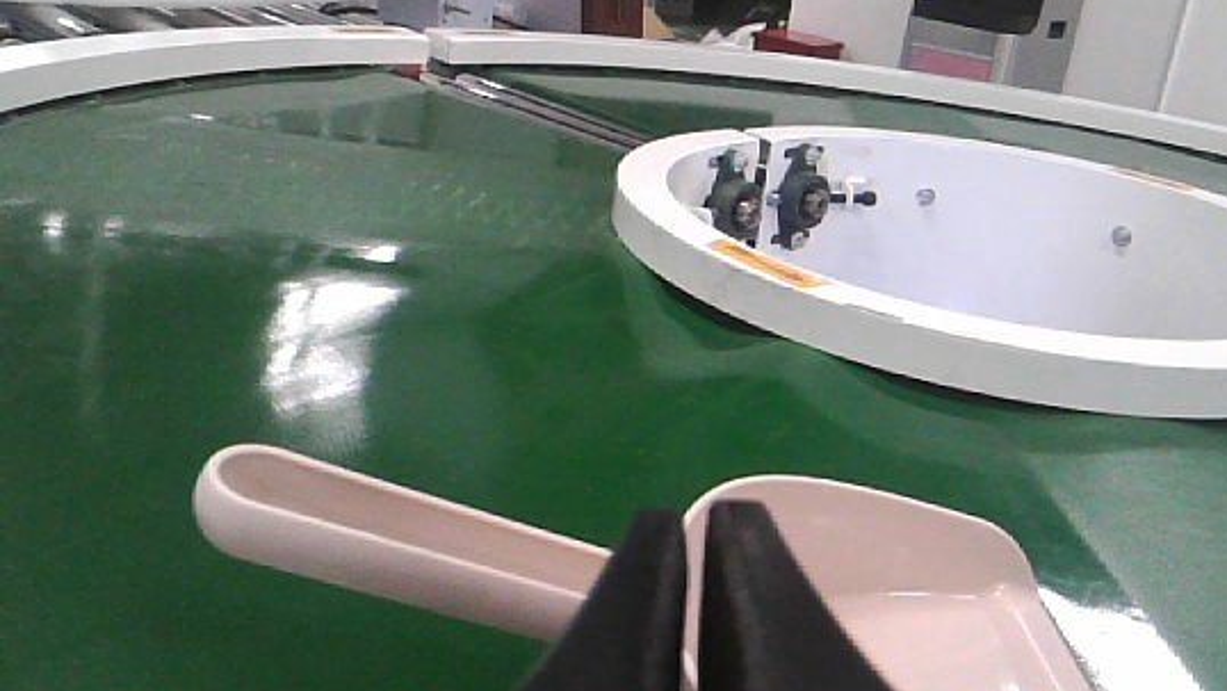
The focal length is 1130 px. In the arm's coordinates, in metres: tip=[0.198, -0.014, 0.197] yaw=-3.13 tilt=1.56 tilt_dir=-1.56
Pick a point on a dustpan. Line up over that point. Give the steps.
Dustpan: at (913, 573)
Spot straight below the gripper: below the image
Offset right in the image ≈ 0.106 m
Offset up in the image ≈ 0.254 m
Image right, in the arm's axes = (cos(yaw), sin(yaw)) = (cos(-3.13), sin(-3.13)) = (-1.000, -0.012)
Image up, in the arm's axes = (-sin(yaw), cos(yaw)) = (0.012, -1.000)
Move = offset right × image right + offset up × image up = 0.106 × (-1.000, -0.012) + 0.254 × (0.012, -1.000) = (-0.103, -0.255) m
New position = tip + move = (0.198, -0.014) + (-0.103, -0.255) = (0.095, -0.269) m
Length of the move = √((-0.103)² + (-0.255)²) = 0.275 m
Already lined up (within 0.02 m)? 0.275 ≥ 0.02, so no
